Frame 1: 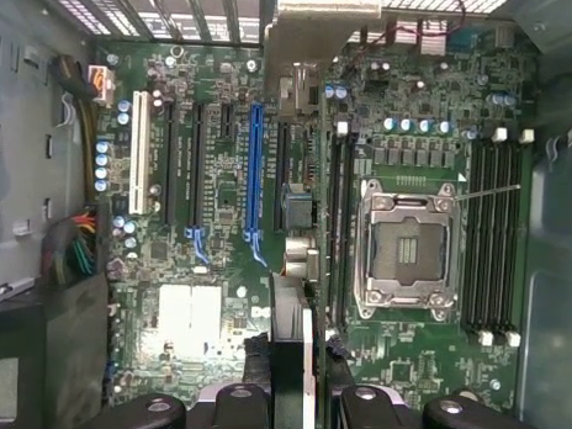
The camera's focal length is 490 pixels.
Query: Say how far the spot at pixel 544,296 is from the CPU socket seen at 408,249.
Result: It comes to 0.099 metres.
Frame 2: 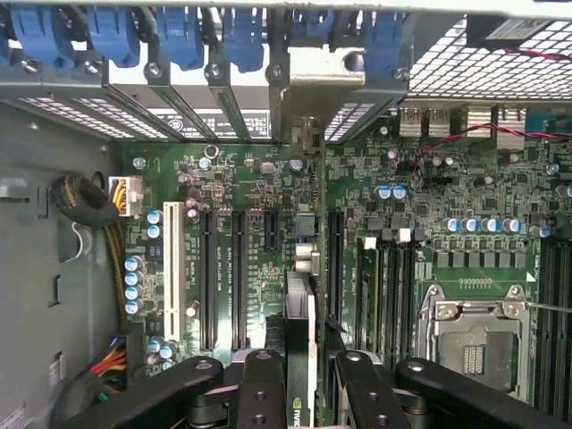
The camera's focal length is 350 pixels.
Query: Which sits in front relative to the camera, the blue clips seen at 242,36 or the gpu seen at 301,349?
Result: The blue clips is the nearer one.
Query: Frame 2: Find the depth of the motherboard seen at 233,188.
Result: I'd say 0.226 metres.
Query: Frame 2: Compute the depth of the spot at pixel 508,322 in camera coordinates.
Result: Looks like 0.228 metres.
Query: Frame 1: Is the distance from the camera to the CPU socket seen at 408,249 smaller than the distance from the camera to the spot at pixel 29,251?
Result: no
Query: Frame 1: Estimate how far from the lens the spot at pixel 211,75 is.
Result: Close to 0.346 metres.
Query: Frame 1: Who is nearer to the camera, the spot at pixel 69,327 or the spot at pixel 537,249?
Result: Pretty sure it's the spot at pixel 69,327.
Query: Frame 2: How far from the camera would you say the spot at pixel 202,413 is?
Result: Roughly 0.091 metres from the viewpoint.
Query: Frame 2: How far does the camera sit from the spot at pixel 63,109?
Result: That's 0.145 metres.
